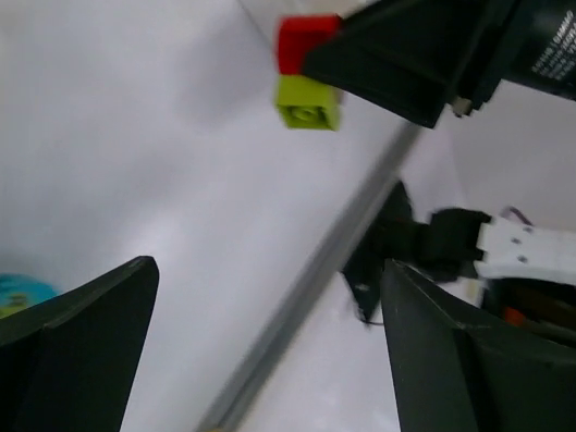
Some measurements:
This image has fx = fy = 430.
Looking at this photo, what's the depth of the spot at (85, 353)? 9.7 centimetres
Looking at this photo, what's the depth of the spot at (43, 13)? 27.6 centimetres
Looking at this photo, what's the depth of the spot at (248, 66)? 41.8 centimetres
